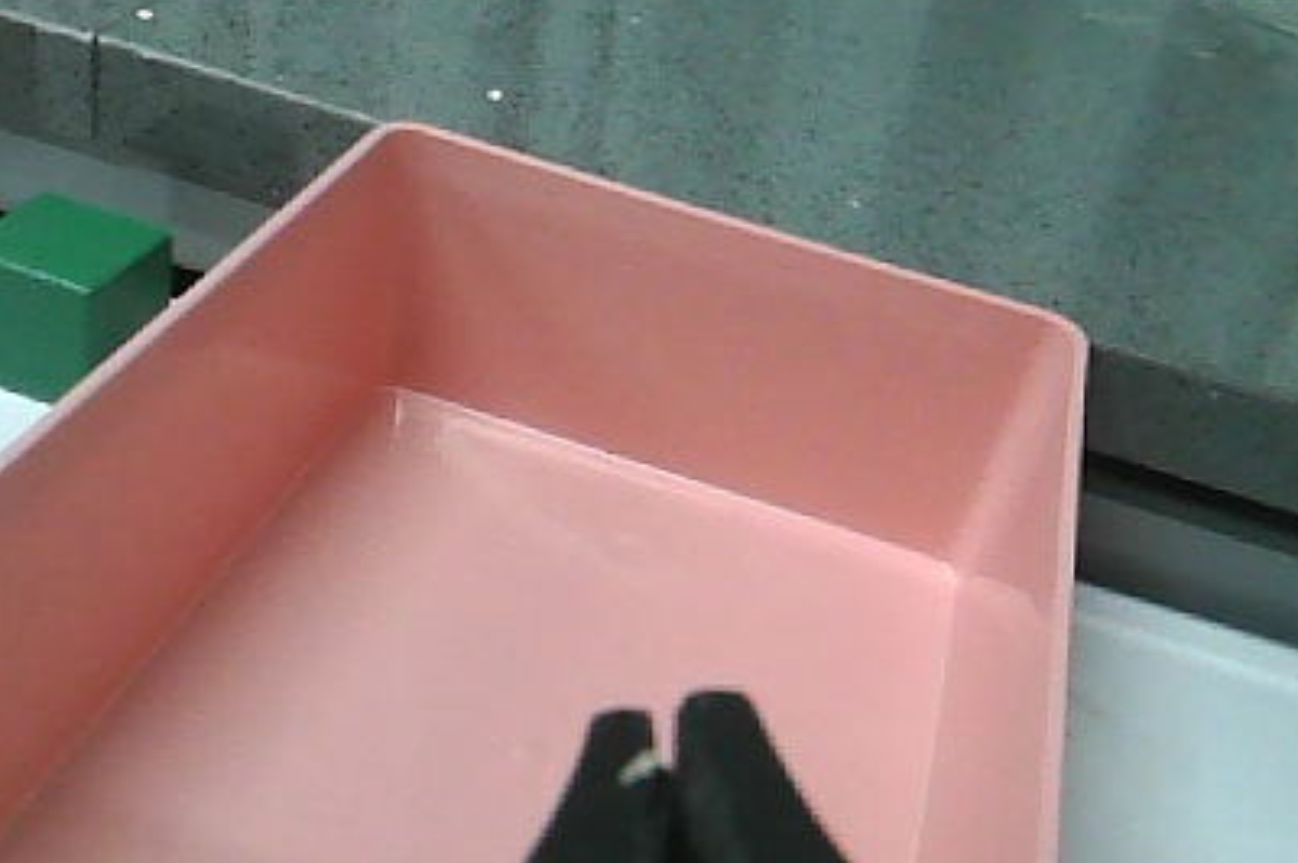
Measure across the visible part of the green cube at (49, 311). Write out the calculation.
Actual span ≈ 6.6 cm
Opposite edges: (23, 394), (83, 205)
Span in pixels = √((83 - 23)² + (394 - 205)²) = 198 px
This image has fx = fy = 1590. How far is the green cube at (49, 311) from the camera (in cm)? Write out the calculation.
Depth = focal length · actual span / span in pixels = 1590 · 6.6 / 198 = 53.0 cm
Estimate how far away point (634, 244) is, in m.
0.518
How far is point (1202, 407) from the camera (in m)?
0.516
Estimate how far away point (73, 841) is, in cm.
38.3
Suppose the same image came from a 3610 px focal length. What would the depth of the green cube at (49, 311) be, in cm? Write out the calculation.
Depth = focal length · actual span / span in pixels = 3610 · 6.6 / 198 = 120.3 cm
